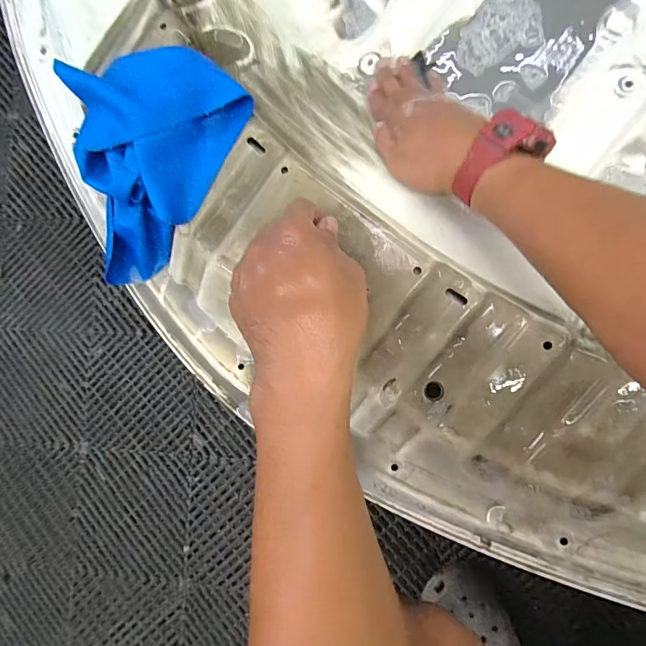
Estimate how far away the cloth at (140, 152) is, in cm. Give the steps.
Opposite edges: (146, 49), (146, 280)
Physical span ≈ 22.3 cm
Apparent span = 280 − 49 = 231 px
Focal length ≈ 400 px
Depth = focal length × physical span / apparent span = 400 × 22.3 / 231 = 38.6 cm
